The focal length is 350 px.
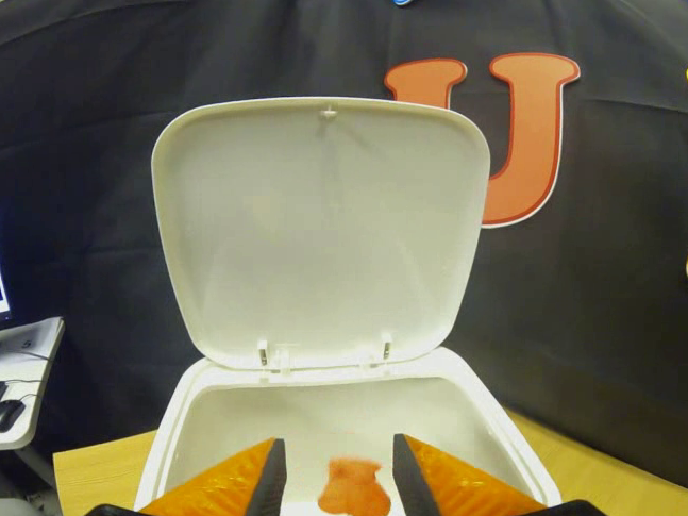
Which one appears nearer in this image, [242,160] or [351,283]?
[242,160]

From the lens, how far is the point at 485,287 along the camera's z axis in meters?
0.461

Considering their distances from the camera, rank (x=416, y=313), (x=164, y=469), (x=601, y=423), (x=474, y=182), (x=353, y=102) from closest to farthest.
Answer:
1. (x=164, y=469)
2. (x=353, y=102)
3. (x=474, y=182)
4. (x=416, y=313)
5. (x=601, y=423)

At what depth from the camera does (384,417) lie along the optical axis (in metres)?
0.256

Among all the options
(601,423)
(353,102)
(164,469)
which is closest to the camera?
(164,469)

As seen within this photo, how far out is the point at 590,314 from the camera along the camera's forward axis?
1.094 feet

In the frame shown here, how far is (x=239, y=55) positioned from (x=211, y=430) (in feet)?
2.290

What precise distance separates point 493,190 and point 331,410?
1.220 ft

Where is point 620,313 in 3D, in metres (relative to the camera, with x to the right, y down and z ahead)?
(0.334, 0.061, 0.303)

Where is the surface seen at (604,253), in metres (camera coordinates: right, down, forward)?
(0.303, -0.018, 0.312)

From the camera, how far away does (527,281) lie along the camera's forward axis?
0.405 meters

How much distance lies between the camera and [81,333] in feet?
2.375

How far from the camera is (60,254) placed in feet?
2.256

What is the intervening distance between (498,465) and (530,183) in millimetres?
368

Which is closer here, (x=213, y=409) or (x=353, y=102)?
(x=353, y=102)

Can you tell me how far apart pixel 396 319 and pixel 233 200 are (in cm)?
14.3

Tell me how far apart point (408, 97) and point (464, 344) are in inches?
18.62

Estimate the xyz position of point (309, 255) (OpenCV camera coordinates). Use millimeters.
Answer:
(-21, -2, 208)

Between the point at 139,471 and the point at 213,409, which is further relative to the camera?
the point at 139,471

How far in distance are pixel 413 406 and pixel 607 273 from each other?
11.41 inches

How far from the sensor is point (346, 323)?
23.2cm

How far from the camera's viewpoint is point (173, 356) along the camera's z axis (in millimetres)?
836

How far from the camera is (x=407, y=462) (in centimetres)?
11.2
